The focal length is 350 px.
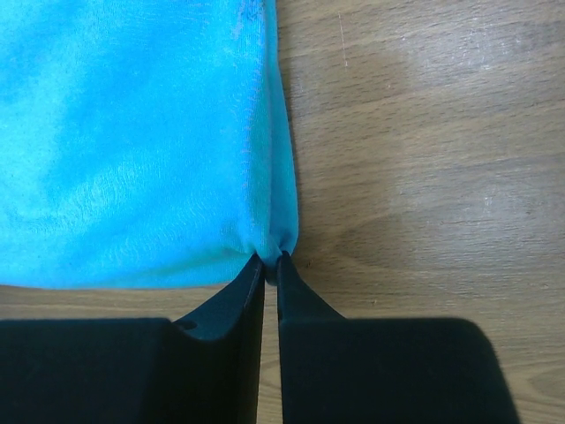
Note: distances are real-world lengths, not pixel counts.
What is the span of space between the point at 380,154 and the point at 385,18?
0.05 m

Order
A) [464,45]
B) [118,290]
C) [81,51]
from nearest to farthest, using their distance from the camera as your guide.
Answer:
[464,45] → [81,51] → [118,290]

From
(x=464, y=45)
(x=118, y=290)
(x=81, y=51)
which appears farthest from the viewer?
(x=118, y=290)

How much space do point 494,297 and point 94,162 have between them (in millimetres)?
176

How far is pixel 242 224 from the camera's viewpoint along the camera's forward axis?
0.457 ft

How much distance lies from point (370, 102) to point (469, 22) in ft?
0.13

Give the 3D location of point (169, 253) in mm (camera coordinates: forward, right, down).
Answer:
(152, -51, 18)

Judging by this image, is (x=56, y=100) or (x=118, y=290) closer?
(x=56, y=100)

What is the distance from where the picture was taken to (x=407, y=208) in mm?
134

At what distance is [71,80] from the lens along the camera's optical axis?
0.14 meters

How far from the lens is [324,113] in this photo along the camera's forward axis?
5.12 inches

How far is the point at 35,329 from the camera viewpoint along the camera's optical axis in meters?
0.03

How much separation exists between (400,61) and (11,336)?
0.414ft

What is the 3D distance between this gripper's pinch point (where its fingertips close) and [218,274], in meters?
0.03

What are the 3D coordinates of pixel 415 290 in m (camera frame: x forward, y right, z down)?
(0.144, 0.055, 0.032)

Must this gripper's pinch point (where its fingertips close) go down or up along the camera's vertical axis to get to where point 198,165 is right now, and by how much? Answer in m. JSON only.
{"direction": "up", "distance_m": 0.039}

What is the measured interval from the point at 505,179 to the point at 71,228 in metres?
0.18

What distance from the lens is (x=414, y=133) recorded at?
0.12 metres

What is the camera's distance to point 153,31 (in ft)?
0.42

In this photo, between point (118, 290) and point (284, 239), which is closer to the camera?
point (284, 239)

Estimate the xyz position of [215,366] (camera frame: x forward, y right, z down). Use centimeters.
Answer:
(5.0, -1.0, 2.2)

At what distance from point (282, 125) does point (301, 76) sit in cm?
1.9

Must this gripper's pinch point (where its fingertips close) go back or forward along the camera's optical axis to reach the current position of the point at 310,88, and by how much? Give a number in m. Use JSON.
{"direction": "back", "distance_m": 0.021}

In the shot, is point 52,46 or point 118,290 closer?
point 52,46

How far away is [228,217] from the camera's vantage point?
14.0 centimetres

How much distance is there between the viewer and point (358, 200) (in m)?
0.14

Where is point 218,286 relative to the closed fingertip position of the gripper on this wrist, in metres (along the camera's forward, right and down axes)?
(0.017, -0.026, 0.015)
